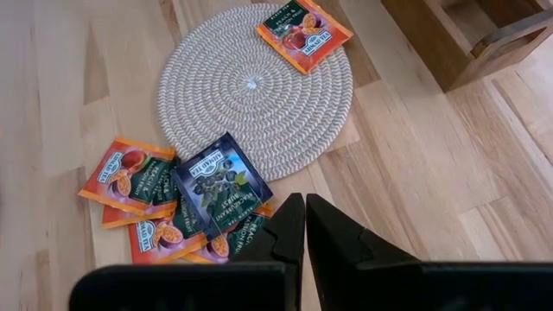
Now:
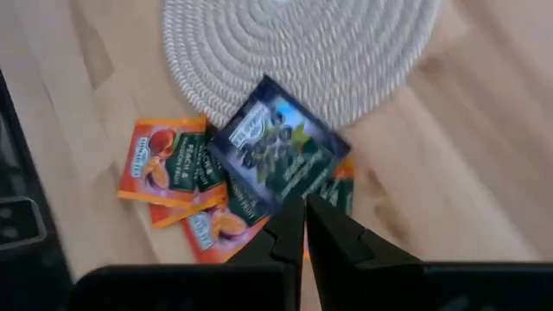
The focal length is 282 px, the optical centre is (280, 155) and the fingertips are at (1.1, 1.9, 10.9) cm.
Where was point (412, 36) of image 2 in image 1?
[326, 133]
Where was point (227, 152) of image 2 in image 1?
[184, 179]
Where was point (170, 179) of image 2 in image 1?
[132, 189]
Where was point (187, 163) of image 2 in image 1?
[149, 180]
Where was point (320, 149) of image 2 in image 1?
[251, 191]
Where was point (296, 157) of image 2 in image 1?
[234, 194]
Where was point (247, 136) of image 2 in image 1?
[203, 171]
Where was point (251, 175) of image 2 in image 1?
[198, 200]
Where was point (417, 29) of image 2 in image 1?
[330, 130]
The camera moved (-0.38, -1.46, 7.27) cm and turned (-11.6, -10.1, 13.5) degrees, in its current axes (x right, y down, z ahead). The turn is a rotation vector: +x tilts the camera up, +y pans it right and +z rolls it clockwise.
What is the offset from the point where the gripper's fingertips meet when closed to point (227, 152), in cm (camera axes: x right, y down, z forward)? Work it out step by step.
In image 1: (184, 179)
Lens distortion: small
Without the rotation = (184, 179) rotated by (11.6, 10.1, -13.5) degrees = (238, 137)
Shift in y = 137 - 152 = -15 px
Pixels from centre = 137 - 155 = -18 px
Depth = (focal length * move down - pixels from centre * move ahead) / shift = (282 * (-1.46) - (-18) * 7.27) / (-15) = (-411.72 - (-130.86)) / (-15) = -280.86 / (-15) = 18.7 cm
Right of the camera = (x - centre x) * depth / focal length = (227 - 280) * 18.7 / 282 = -3.5 cm
Down from the camera = (y - centre y) * depth / focal length = (152 - 155) * 18.7 / 282 = -0.2 cm
Offset = (right, down, depth) - fingertips = (-3.5, -0.2, 18.7) - (1.1, 1.9, 10.9) = (-4.6, -2.1, 7.8) cm
Would closing now pinch that exact spot? no
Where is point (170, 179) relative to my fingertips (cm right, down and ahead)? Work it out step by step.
In image 1: (132, 189)
Lens distortion: small
Without the rotation = (132, 189) rotated by (11.6, 10.1, -13.5) degrees = (196, 157)
Shift in x = 196 - 170 = 26 px
Pixels from centre = 196 - 280 = -84 px
Depth = (focal length * move right - pixels from centre * move ahead) / shift = (282 * (-0.38) - (-84) * 7.27) / 26 = (-107.16 - (-610.68)) / 26 = 503.52 / 26 = 19.4 cm
Right of the camera = (x - centre x) * depth / focal length = (170 - 280) * 19.4 / 282 = -7.6 cm
Down from the camera = (y - centre y) * depth / focal length = (179 - 155) * 19.4 / 282 = 1.7 cm
Offset = (right, down, depth) - fingertips = (-7.6, 1.7, 19.4) - (1.1, 1.9, 10.9) = (-8.7, -0.2, 8.5) cm
Would closing now pinch that exact spot? no
